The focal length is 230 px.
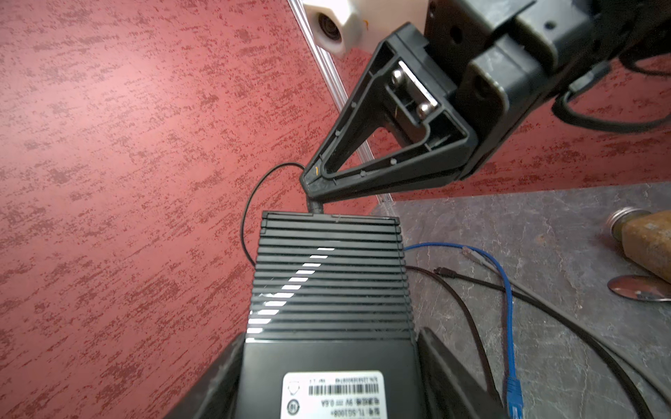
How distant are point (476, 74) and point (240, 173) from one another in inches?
21.75

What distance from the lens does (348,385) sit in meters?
0.076

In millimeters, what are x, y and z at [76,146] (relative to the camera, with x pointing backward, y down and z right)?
(-397, -96, -432)

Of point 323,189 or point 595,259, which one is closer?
point 323,189

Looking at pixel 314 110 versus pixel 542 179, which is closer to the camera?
pixel 542 179

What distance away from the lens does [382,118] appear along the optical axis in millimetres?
142

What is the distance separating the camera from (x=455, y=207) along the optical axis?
56.0 cm

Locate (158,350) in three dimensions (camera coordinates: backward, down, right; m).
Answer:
(-0.458, 0.260, -0.338)

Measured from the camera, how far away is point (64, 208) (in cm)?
38.8

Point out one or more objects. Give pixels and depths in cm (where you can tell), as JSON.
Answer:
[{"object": "blue cable", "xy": [509, 290]}, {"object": "switch", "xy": [330, 283], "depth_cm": 9.4}, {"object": "plug", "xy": [315, 207]}]

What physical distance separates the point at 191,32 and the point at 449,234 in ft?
2.221

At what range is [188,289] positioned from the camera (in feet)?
1.607

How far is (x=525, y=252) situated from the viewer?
0.366m

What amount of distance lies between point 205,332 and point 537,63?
0.622m

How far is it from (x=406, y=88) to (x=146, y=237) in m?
0.528

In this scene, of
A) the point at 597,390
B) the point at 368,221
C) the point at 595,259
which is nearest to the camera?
the point at 368,221

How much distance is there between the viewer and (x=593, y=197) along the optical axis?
387 mm

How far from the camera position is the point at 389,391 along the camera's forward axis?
0.076 meters
